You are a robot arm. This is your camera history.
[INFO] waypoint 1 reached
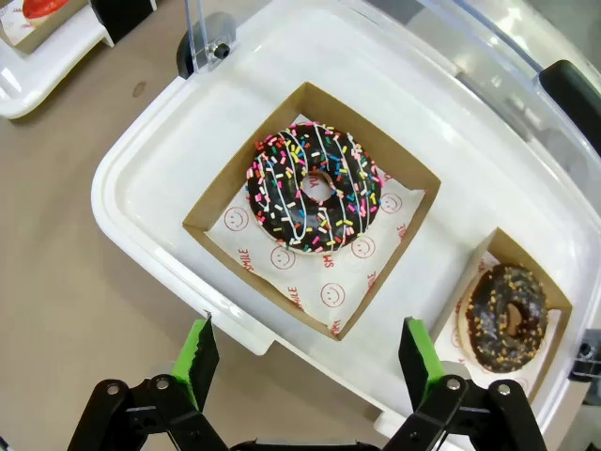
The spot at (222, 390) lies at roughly 23.2 cm from the camera.
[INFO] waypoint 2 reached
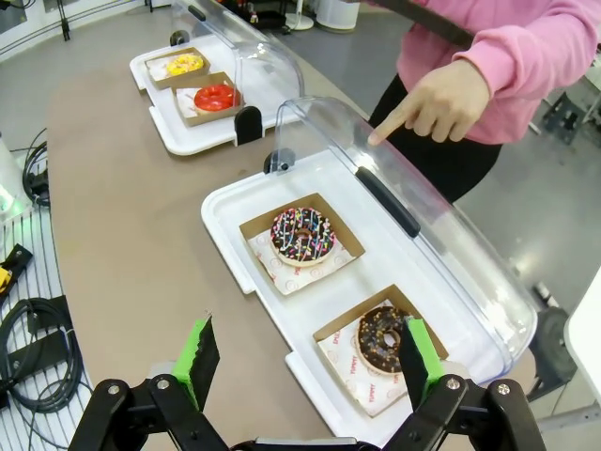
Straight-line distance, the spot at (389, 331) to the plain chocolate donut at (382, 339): 1.8 cm.
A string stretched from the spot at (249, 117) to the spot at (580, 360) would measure 79.5 cm.
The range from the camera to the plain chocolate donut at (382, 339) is 41.8 cm.
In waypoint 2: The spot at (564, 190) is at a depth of 215.9 cm.
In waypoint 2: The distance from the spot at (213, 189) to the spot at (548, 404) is 178.3 cm.
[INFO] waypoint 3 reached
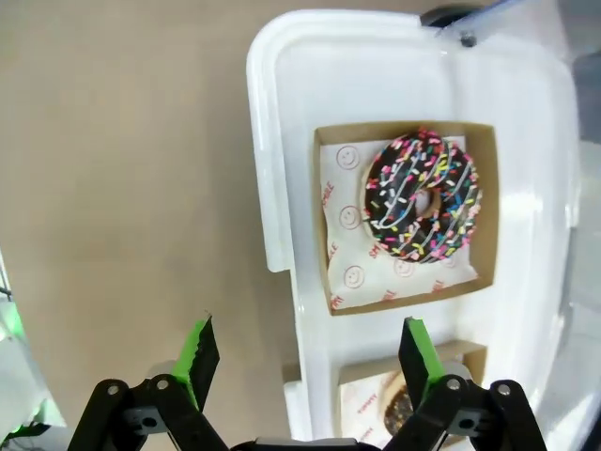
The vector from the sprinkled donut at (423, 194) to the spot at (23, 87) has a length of 33.9 cm.
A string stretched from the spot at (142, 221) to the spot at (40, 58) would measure 17.4 cm.
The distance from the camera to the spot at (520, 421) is 7.3 cm.
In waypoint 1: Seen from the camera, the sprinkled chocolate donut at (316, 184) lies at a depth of 25.4 cm.
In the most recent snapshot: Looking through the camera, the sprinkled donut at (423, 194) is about 23.4 cm away.
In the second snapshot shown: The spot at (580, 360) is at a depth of 46.3 cm.
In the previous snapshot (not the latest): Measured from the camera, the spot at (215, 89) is 66.4 cm away.
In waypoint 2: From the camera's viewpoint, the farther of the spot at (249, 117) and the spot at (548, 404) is the spot at (548, 404).
